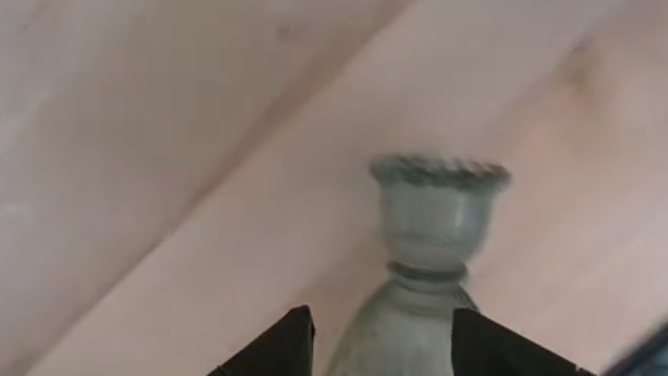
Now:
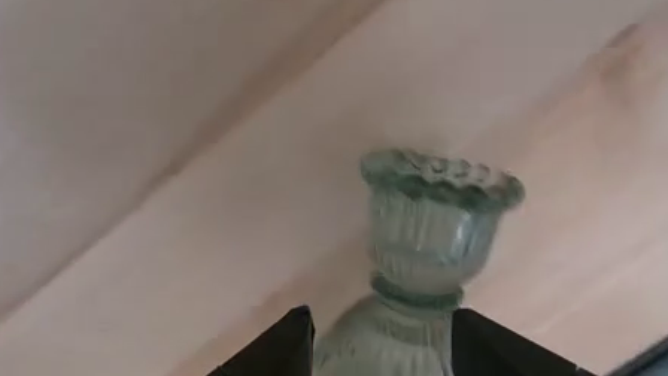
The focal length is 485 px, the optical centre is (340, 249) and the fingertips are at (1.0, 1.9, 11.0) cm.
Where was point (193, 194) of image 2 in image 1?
[229, 207]
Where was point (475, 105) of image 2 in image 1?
[465, 112]
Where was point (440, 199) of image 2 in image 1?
[439, 185]
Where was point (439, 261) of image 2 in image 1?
[443, 243]
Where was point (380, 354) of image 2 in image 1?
[400, 337]
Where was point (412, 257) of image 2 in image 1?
[420, 242]
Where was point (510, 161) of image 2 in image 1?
[501, 158]
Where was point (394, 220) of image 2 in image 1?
[402, 211]
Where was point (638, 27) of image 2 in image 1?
[594, 39]
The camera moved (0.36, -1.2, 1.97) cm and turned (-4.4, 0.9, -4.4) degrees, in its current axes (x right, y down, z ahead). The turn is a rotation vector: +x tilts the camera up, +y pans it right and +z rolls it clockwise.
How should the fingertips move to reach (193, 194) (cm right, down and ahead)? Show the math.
Match in image 1: (229, 207)
Lens distortion: small
Corrected for the turn = (229, 207) rotated by (4.4, -0.9, 4.4) degrees = (225, 160)
Parallax in y = 160 - 194 = -34 px
Pixels from centre = 160 - 249 = -89 px
Depth = (focal length * move down - pixels from centre * move ahead) / parallax = (485 * (-1.2) - (-89) * 1.97) / (-34) = (-582 - (-175.33)) / (-34) = -406.67 / (-34) = 12.0 cm
Right of the camera = (x - centre x) * depth / focal length = (193 - 340) * 12.0 / 485 = -3.6 cm
Down from the camera = (y - centre y) * depth / focal length = (194 - 249) * 12.0 / 485 = -1.4 cm
Offset = (right, down, depth) - fingertips = (-3.6, -1.4, 12.0) - (1.0, 1.9, 11.0) = (-4.6, -3.3, 1.0) cm
Would closing now pinch that exact spot? no
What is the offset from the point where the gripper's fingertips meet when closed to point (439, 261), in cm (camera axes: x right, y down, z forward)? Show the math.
Match in image 1: (443, 243)
Lens distortion: small
Corrected for the turn = (443, 243) rotated by (4.4, -0.9, 4.4) degrees = (437, 213)
Parallax in y = 213 - 261 = -48 px
Pixels from centre = 213 - 249 = -36 px
Depth = (focal length * move down - pixels from centre * move ahead) / parallax = (485 * (-1.2) - (-36) * 1.97) / (-48) = (-582 - (-70.92)) / (-48) = -511.08 / (-48) = 10.6 cm
Right of the camera = (x - centre x) * depth / focal length = (439 - 340) * 10.6 / 485 = 2.2 cm
Down from the camera = (y - centre y) * depth / focal length = (261 - 249) * 10.6 / 485 = 0.3 cm
Offset = (right, down, depth) - fingertips = (2.2, 0.3, 10.6) - (1.0, 1.9, 11.0) = (1.2, -1.6, -0.4) cm
Would closing now pinch that exact spot? maybe
